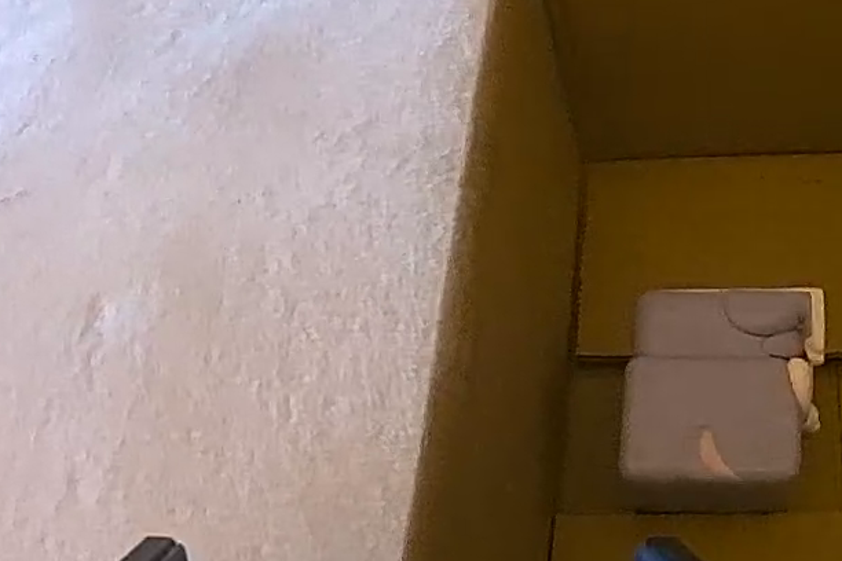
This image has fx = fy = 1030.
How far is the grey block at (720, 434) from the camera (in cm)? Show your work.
Real size ≈ 3.7 cm
Edges: (622, 434), (801, 434)
Size in pixels = 801 - 622 = 179 px
Distance = focal length * real size / size in pixels = 1030 * 3.7 / 179 = 21.3 cm
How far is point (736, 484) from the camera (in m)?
0.199
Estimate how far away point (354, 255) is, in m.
0.318
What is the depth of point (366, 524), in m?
0.263
